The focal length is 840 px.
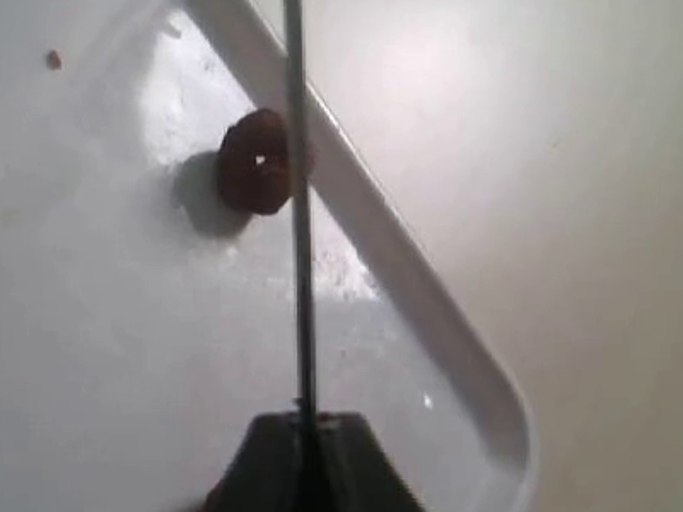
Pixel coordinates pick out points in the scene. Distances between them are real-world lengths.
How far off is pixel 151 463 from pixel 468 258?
165mm

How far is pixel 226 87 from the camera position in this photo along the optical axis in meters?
0.261

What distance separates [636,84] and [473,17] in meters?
0.155

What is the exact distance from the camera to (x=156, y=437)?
0.206 m

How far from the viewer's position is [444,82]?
1.169 feet

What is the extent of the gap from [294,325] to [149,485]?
0.068 metres

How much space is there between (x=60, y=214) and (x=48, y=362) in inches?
1.49

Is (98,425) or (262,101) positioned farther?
(262,101)

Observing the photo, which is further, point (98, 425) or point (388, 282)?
point (388, 282)

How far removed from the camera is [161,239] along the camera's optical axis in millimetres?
226

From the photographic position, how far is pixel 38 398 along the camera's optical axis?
0.617ft

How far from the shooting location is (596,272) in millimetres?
395

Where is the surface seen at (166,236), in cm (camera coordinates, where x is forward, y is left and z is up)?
(22.7, 4.8, 0.5)

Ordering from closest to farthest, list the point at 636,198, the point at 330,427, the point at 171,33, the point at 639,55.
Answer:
the point at 330,427 → the point at 171,33 → the point at 636,198 → the point at 639,55

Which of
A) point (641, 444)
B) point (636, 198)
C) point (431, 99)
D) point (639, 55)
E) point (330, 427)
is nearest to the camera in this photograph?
point (330, 427)

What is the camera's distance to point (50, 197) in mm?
206

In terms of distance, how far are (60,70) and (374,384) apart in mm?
132

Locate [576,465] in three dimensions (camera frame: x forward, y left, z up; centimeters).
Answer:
(33.3, -9.1, -8.1)

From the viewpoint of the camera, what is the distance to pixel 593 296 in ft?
1.265

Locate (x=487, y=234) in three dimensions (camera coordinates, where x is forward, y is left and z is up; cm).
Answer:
(34.3, -5.9, 0.9)

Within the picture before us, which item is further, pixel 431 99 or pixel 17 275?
pixel 431 99

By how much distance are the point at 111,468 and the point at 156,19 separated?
13.2 centimetres

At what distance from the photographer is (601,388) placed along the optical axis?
0.365 metres
